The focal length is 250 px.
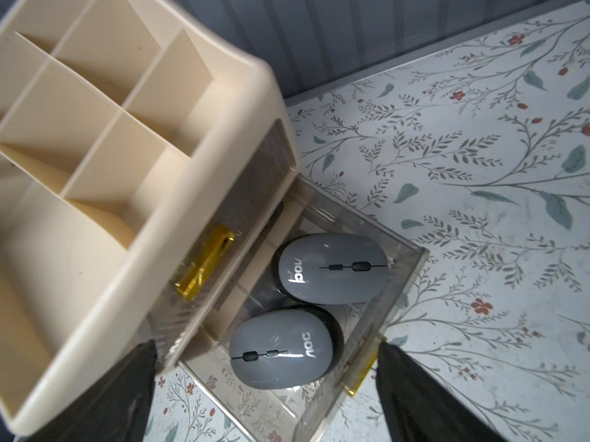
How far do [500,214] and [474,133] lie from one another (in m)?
0.101

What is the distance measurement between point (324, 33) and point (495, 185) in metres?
0.323

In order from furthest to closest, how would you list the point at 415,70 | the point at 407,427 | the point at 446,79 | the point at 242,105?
the point at 415,70, the point at 446,79, the point at 242,105, the point at 407,427

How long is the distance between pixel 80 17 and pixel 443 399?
0.255 metres

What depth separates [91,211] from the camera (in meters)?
0.142

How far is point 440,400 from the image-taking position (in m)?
0.075

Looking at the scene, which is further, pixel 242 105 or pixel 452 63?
pixel 452 63

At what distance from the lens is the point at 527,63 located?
0.333 m

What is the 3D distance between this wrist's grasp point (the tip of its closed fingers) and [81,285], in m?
0.146

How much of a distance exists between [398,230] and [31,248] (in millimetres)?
352

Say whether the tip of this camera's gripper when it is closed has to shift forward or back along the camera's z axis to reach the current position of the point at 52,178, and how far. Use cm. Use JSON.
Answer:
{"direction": "forward", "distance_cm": 4.6}

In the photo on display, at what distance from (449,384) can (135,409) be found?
27.4 cm

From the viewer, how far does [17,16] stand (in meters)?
0.137

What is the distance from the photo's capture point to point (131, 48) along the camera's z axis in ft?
0.542

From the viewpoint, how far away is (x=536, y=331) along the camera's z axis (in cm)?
24.4

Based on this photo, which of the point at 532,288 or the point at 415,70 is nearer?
the point at 532,288

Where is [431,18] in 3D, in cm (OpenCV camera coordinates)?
(20.5, -28.5, 39.4)

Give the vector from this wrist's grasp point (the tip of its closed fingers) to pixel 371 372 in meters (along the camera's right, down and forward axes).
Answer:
(0.089, 0.099, 0.177)

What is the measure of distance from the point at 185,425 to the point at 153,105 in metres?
0.369

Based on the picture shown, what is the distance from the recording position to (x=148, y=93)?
5.80 inches

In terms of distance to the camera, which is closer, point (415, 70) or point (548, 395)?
point (548, 395)

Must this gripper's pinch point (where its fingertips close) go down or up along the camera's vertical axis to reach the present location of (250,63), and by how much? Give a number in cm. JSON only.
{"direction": "up", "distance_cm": 12.2}

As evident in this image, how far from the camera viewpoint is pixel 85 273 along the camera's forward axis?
15.4cm

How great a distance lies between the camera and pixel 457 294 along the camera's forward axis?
0.894 ft

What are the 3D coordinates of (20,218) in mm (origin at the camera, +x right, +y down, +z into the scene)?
(-211, -2, 168)

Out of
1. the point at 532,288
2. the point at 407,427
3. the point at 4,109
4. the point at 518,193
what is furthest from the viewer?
the point at 518,193

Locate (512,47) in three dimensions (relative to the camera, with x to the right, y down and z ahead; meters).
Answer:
(0.277, -0.208, 0.347)
